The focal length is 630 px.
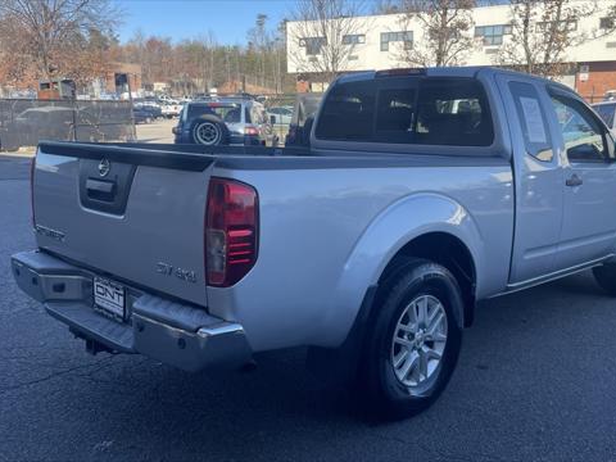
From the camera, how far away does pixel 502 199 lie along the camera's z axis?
12.8 feet

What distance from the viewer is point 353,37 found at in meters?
32.4

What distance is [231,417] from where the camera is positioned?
3.56 meters

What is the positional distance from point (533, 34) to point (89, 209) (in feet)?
70.4

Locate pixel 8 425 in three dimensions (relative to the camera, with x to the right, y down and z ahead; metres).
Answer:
(-1.60, 1.04, 3.50)

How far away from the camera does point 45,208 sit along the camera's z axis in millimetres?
3746

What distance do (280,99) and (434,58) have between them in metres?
9.20

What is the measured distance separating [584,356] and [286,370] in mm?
2097

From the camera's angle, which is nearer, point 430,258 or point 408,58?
point 430,258

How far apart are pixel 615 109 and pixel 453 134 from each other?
8.33 m

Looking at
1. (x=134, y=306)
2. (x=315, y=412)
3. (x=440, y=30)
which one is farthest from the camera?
(x=440, y=30)

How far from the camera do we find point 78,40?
103ft

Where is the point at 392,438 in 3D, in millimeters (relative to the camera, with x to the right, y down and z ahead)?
(443, 1090, 3307)

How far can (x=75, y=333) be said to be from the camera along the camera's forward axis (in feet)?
11.5

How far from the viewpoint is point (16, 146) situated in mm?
23467

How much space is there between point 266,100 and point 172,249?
98.0ft

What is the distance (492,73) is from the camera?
416cm

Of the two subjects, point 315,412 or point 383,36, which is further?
point 383,36

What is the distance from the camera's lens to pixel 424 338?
3.54m

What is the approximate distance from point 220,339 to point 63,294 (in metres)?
1.36

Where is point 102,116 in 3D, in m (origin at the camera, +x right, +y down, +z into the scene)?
(-8.21, -4.59, 25.85)

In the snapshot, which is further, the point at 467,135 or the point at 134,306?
the point at 467,135

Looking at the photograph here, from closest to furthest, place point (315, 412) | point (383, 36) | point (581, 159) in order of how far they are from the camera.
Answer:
point (315, 412)
point (581, 159)
point (383, 36)
